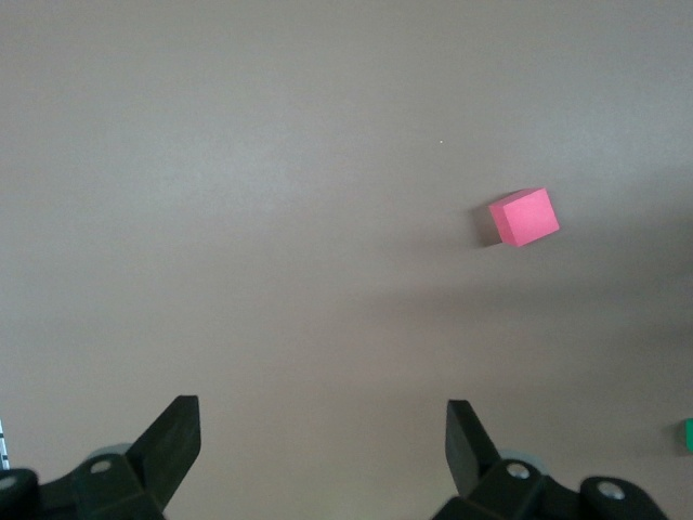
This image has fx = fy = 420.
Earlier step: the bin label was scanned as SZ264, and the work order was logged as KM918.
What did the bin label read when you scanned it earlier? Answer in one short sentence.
The bin label read SZ264.
Is the red cube @ (523,216) nearer to the point the photo was taken from than pixel (82,416)?
Yes
How far from the camera would you say pixel (376,191) is? A rough figure will do.
61 cm
Guess how far pixel (543,98) is from the lens. A rough figure will do.
58 cm
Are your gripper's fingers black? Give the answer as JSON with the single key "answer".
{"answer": "yes"}
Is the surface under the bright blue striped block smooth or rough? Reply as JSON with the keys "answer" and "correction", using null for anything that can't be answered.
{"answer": null, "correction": "There is no bright blue striped block in view; the block lying in the open is plain pink."}
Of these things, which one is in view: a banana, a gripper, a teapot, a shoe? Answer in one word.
Gripper
